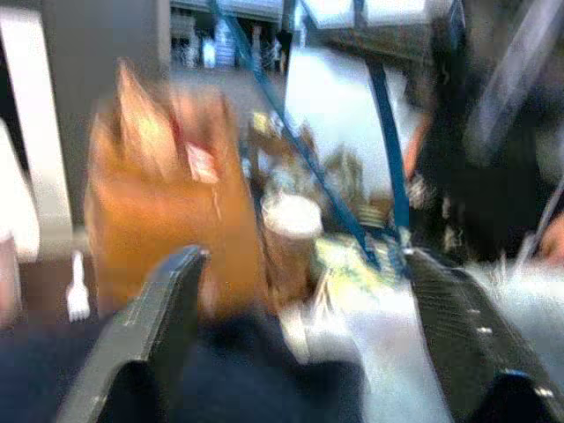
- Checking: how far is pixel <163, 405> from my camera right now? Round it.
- Around 8 cm
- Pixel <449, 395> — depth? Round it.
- Around 8 cm
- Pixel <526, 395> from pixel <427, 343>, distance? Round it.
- Around 3 cm
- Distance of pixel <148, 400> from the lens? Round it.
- Around 7 cm
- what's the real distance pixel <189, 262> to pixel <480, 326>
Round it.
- Around 7 cm
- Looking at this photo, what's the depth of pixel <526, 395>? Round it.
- Around 6 cm
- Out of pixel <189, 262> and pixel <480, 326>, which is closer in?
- Pixel <480, 326>
